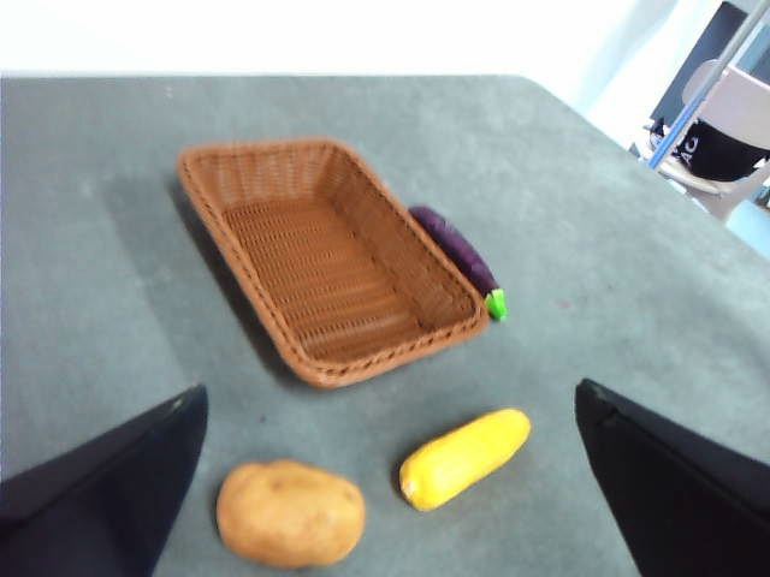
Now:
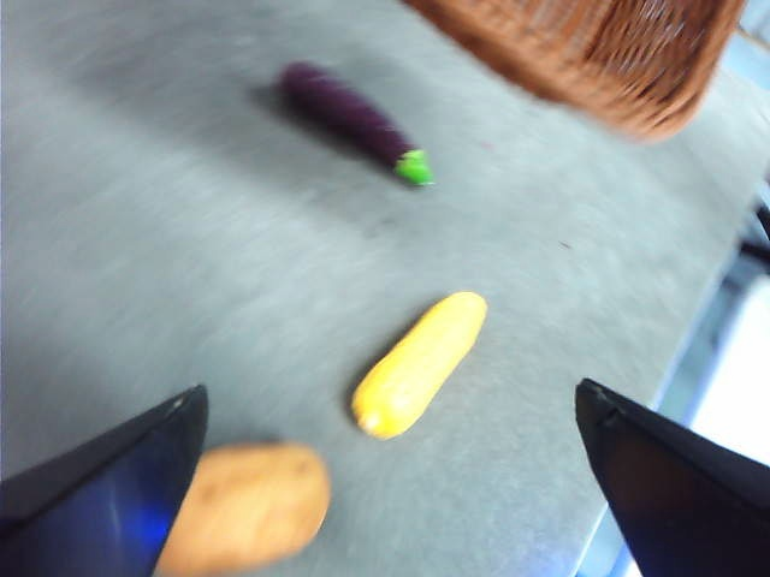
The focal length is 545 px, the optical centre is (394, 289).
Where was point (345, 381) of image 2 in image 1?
[398, 453]
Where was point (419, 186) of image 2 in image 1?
[497, 320]
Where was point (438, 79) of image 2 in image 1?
[534, 245]
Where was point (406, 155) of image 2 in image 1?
[493, 292]
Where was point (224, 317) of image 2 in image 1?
hidden
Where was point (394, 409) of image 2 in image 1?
[433, 481]
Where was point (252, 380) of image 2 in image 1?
[324, 427]
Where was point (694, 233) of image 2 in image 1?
[747, 431]
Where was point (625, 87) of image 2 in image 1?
moved
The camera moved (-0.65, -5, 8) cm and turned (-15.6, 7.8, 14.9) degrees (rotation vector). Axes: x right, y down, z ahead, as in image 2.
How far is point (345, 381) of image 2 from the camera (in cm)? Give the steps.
Match in image 1: (398, 453)
Lens distortion: small
Without the rotation = (398, 453) rotated by (15.6, -7.8, -14.9) degrees = (347, 305)
Parallax in y = 305 − 381 = -76 px
Pixels from centre = 305 − 289 = 16 px
Depth = (focal length × move down − pixels from centre × move ahead) / parallax = (545 × (-5) − 16 × 8) / (-76) = (-2725 − 128) / (-76) = -2853 / (-76) = 37.5 cm
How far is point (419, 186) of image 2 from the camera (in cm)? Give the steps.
Match in image 1: (497, 320)
Lens distortion: small
Without the rotation = (497, 320) rotated by (15.6, -7.8, -14.9) degrees = (409, 153)
Parallax in y = 153 − 186 = -33 px
Pixels from centre = 153 − 289 = -136 px
Depth = (focal length × move down − pixels from centre × move ahead) / parallax = (545 × (-5) − (-136) × 8) / (-33) = (-2725 − (-1088)) / (-33) = -1637 / (-33) = 49.6 cm
